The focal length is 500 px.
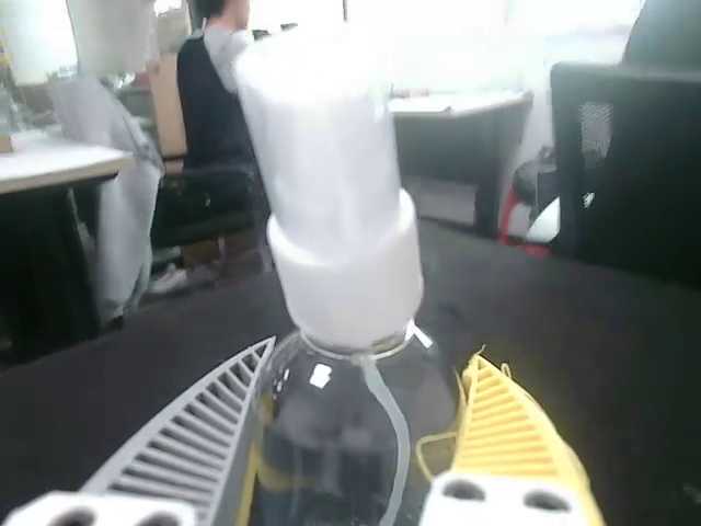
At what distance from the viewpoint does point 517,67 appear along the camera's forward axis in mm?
2104

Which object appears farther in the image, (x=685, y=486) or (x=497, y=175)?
(x=497, y=175)

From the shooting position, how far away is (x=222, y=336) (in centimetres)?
35.8

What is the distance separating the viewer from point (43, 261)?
3.932 feet

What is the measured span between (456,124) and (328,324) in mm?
2085

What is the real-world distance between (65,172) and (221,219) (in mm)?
698

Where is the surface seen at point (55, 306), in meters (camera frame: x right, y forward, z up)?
(-0.704, 1.246, -0.125)

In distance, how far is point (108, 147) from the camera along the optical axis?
1.397 meters

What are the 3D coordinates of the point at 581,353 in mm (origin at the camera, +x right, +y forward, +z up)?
(153, 316, -62)

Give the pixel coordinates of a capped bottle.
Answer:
(329, 438)

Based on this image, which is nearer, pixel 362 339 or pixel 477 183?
pixel 362 339

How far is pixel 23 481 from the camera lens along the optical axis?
0.243m

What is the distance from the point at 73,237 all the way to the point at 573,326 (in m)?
1.193

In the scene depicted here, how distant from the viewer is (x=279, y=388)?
107 millimetres

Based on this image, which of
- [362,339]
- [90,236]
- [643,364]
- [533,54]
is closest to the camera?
[362,339]

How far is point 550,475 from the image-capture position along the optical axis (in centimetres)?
8.6

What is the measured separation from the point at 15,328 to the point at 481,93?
6.420 ft

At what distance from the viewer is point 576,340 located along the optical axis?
33.1cm
